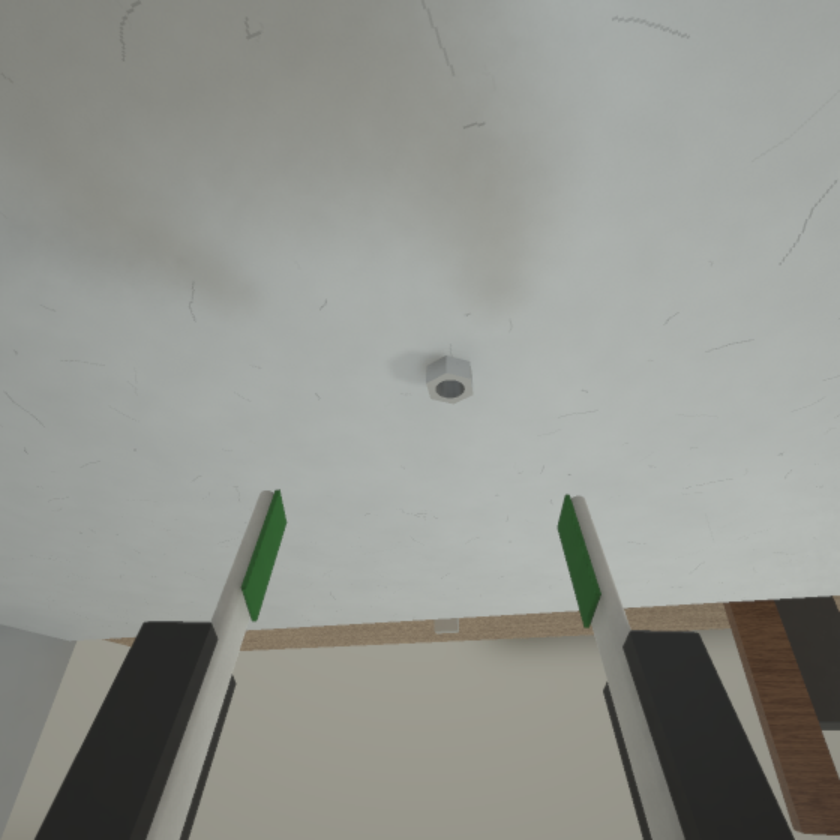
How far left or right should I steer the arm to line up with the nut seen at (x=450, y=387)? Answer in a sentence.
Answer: Centering the tool tip on the nut seen at (x=450, y=387) calls for a sideways translation of 1.2 cm to the right.
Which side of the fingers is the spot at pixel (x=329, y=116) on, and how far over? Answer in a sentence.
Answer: With respect to the gripper tips, the lateral displacement of the spot at pixel (x=329, y=116) is 2.6 cm to the left.
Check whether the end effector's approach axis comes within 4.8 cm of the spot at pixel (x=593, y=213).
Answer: Nope
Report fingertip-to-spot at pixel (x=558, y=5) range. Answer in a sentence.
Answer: Measured from the fingertips, the spot at pixel (x=558, y=5) is 13.3 cm away.
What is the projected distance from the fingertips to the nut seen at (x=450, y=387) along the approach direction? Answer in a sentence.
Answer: In the gripper's forward direction, the gap from the tips to the nut seen at (x=450, y=387) measures 8.4 cm.
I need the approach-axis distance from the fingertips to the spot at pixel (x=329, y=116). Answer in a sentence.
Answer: For the fingertips to be even with the spot at pixel (x=329, y=116), the arm must advance 5.1 cm.
